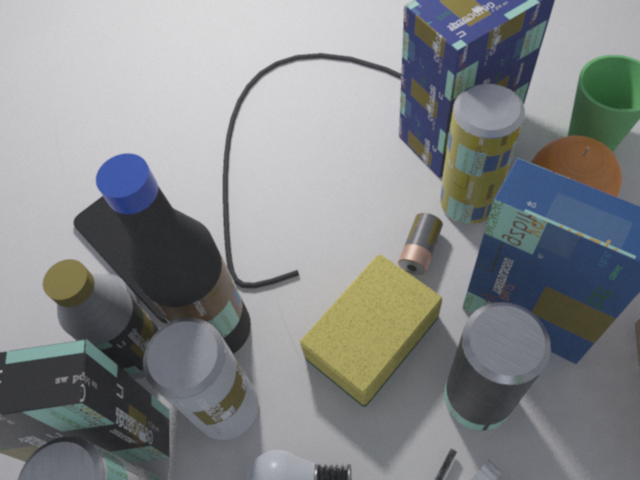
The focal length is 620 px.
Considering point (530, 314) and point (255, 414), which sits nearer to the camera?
point (530, 314)

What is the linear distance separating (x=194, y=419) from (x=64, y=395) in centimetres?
10.9

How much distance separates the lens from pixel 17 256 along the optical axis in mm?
599

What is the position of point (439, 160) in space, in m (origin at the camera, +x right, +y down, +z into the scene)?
(0.111, -0.074, 0.579)

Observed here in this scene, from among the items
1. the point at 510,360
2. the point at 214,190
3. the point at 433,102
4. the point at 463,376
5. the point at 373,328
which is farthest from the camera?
the point at 214,190

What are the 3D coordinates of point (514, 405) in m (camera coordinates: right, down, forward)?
(0.134, 0.114, 0.429)

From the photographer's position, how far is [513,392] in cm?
38.8

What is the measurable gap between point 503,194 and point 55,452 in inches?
12.29

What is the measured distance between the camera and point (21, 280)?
0.586 meters

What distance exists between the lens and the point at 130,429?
16.41 inches

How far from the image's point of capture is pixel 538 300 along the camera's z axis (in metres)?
0.454

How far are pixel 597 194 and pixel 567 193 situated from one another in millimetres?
17

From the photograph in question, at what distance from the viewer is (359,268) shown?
56.2 cm

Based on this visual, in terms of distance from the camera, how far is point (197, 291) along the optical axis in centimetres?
42.3

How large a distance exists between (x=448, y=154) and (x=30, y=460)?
0.373 m

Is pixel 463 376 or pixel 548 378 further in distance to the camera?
pixel 548 378

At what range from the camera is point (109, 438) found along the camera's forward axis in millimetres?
420
